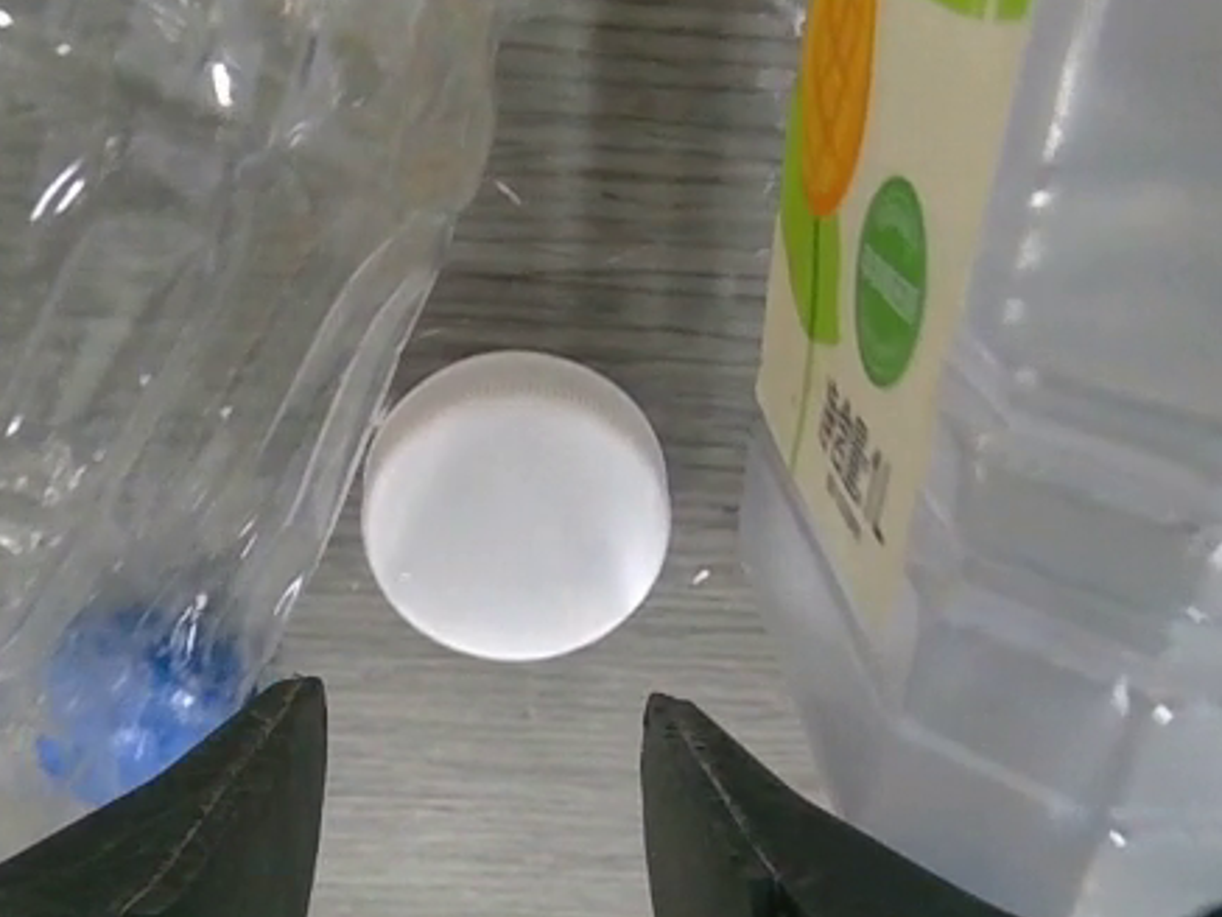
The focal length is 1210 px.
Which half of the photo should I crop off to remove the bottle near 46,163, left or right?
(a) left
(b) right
(a)
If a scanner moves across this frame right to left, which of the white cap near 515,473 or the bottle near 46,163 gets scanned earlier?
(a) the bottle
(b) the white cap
(b)
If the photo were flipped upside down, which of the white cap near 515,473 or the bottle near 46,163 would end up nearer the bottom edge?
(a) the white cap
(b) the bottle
(b)
